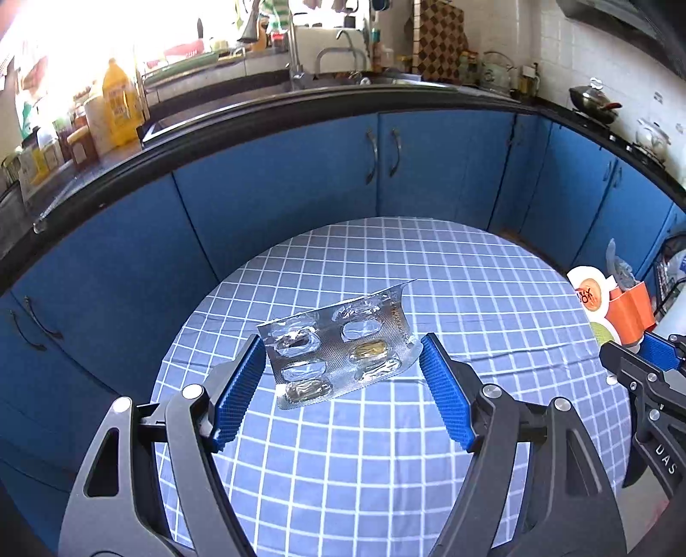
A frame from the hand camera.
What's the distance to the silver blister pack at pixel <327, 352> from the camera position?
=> About 116 millimetres
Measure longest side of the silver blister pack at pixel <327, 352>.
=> About 65 millimetres
